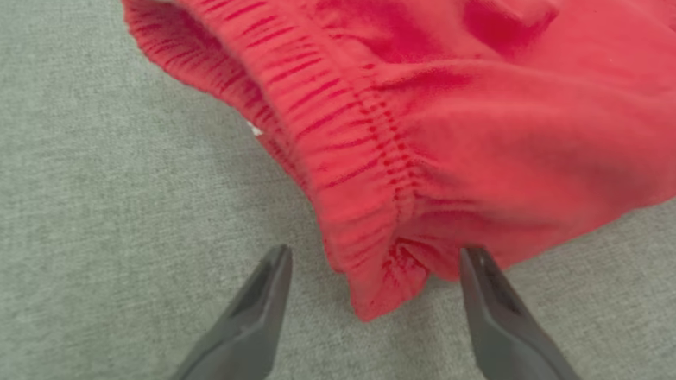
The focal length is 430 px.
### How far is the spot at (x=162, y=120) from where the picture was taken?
Around 0.142 m.

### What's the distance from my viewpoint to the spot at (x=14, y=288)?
The depth is 0.106 m.

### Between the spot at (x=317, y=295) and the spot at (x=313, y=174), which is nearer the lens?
The spot at (x=313, y=174) is closest.

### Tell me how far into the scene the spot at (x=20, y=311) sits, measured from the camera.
It's roughly 0.103 m from the lens.

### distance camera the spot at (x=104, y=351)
The camera is 0.100 m from the spot at (x=104, y=351).

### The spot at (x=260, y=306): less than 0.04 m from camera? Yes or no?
No

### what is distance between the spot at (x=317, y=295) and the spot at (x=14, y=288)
I'd say 0.075 m.

